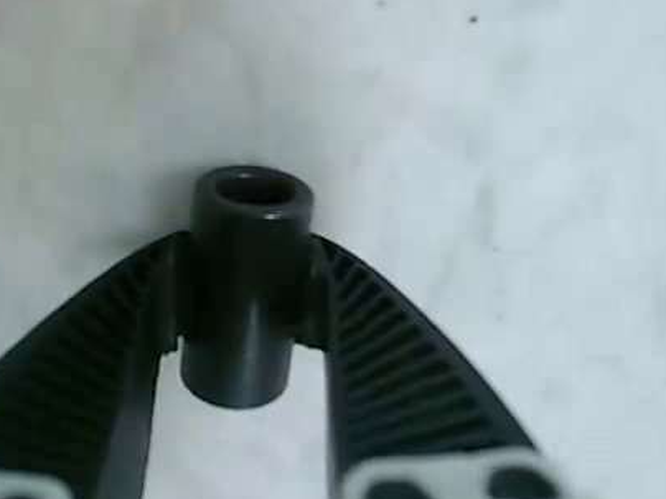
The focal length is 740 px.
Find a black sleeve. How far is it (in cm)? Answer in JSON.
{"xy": [246, 285], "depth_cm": 11.7}
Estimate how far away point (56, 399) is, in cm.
8.9
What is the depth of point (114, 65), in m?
0.119
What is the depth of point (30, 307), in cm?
13.7
